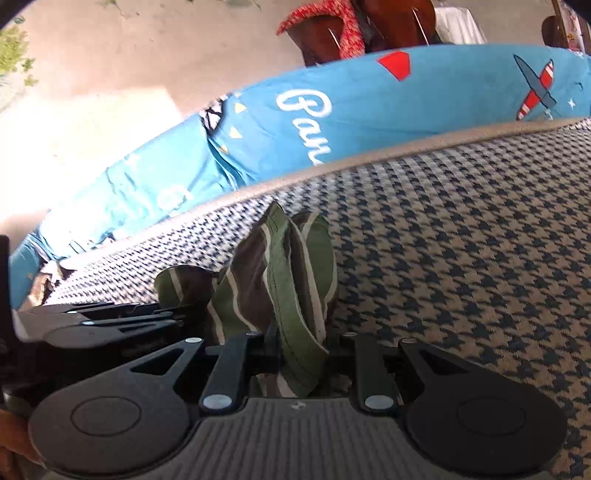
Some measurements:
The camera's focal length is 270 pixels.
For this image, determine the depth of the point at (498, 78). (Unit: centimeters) 31.3
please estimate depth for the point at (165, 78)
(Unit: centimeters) 88.6
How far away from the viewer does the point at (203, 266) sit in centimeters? 34.8
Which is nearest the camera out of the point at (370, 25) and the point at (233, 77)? point at (370, 25)
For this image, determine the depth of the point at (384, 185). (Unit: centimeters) 33.3
